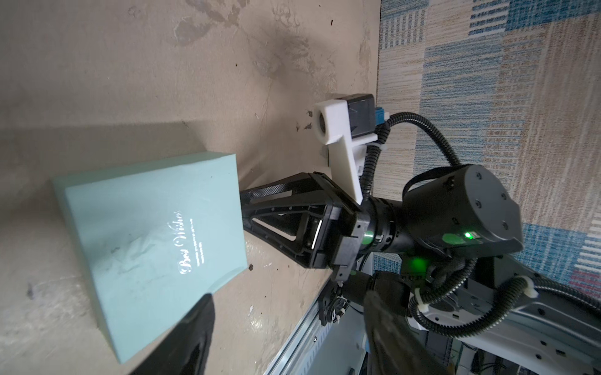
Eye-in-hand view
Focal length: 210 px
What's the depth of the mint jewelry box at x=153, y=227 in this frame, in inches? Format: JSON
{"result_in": 4.3}
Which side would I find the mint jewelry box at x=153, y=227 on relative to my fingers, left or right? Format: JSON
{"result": "left"}
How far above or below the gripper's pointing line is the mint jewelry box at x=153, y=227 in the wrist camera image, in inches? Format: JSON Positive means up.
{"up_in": 0.7}
